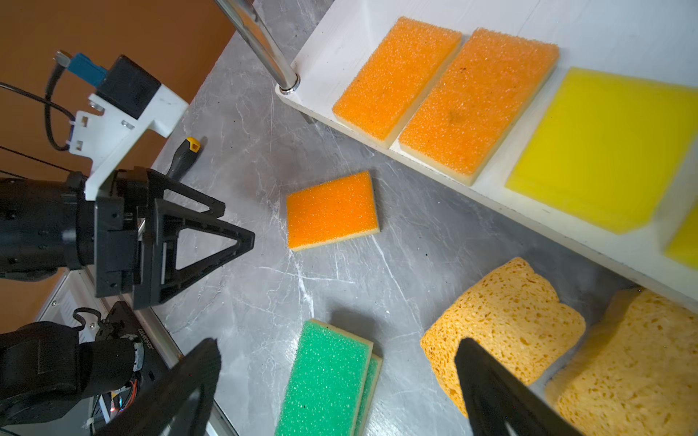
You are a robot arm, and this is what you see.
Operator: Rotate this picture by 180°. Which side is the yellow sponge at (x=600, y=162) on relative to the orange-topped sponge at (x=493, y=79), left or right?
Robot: left
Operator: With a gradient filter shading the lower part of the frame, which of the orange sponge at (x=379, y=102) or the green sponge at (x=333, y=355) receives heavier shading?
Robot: the green sponge
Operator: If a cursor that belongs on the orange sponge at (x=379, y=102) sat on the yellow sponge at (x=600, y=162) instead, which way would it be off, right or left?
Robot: right
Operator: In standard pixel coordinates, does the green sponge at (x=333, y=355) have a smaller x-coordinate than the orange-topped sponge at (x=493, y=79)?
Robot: yes
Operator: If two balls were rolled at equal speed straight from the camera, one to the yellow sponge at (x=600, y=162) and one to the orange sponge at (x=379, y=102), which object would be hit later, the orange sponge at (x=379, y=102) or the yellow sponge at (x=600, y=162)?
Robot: the orange sponge
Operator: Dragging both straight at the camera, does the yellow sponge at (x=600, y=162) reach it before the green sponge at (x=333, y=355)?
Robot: yes
